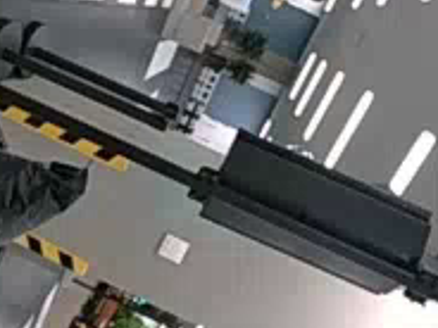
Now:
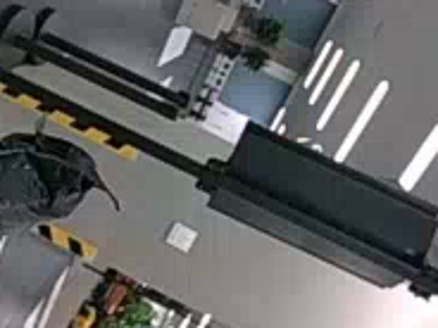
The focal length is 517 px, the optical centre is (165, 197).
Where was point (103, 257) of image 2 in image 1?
[94, 272]
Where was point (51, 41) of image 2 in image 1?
[38, 54]
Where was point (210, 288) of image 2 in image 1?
[202, 300]
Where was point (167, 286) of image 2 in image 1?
[159, 298]
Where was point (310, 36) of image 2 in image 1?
[294, 49]
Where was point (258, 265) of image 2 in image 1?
[251, 274]
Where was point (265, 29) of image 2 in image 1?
[249, 43]
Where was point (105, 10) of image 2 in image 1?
[93, 24]
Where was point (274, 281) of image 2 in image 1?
[268, 291]
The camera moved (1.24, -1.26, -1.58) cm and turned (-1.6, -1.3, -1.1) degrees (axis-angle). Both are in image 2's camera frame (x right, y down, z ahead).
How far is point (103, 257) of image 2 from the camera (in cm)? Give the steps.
Match in image 1: (94, 272)
Lens distortion: small
With the camera's turn undone = (94, 272) rotated by (1.6, 1.3, 1.1) degrees = (105, 256)
Shift in x = 105 - 103 = 2 px, too small to triangulate
Depth ≈ 266.8 cm
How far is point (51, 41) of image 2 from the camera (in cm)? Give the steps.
Match in image 1: (38, 54)
Lens distortion: small
With the camera's turn undone = (38, 54) rotated by (1.6, 1.3, 1.1) degrees = (52, 37)
Shift in y = 37 - 41 = -4 px, too small to triangulate
Depth ≈ 248.2 cm
